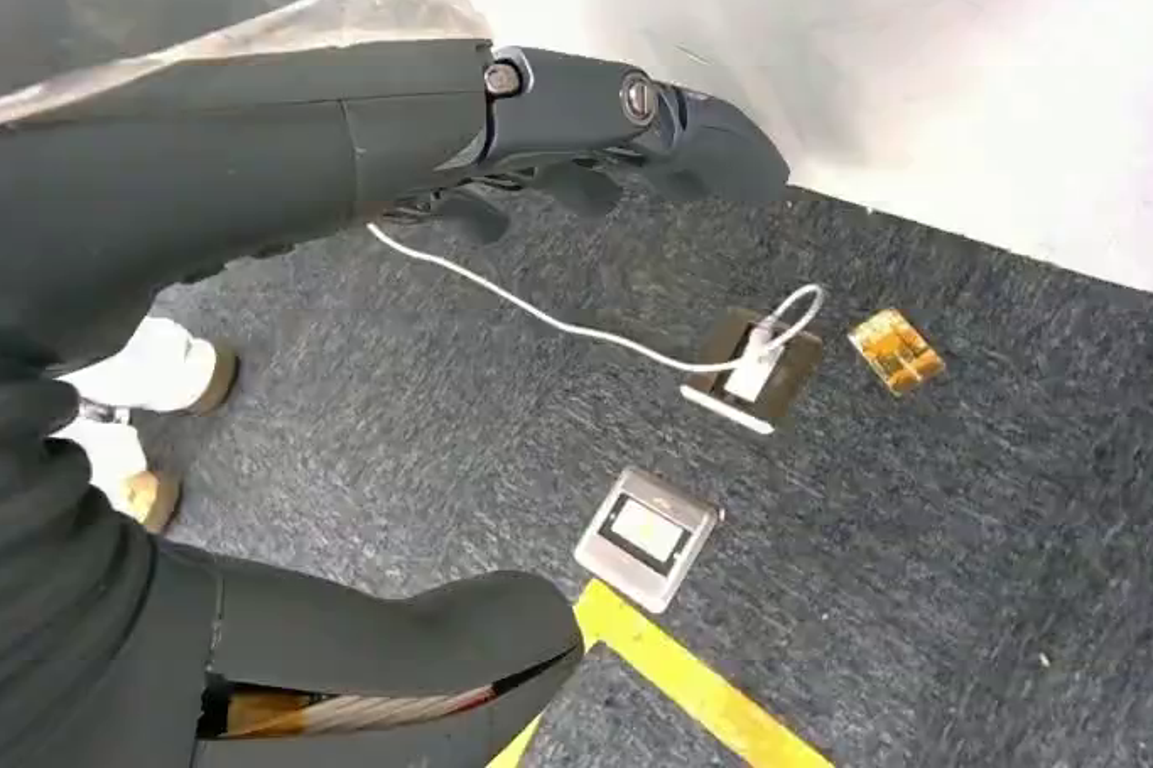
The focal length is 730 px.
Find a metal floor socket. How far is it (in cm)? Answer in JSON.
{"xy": [642, 540], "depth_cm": 65.5}
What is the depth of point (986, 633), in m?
0.52
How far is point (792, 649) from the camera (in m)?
0.57
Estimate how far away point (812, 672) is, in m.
0.56
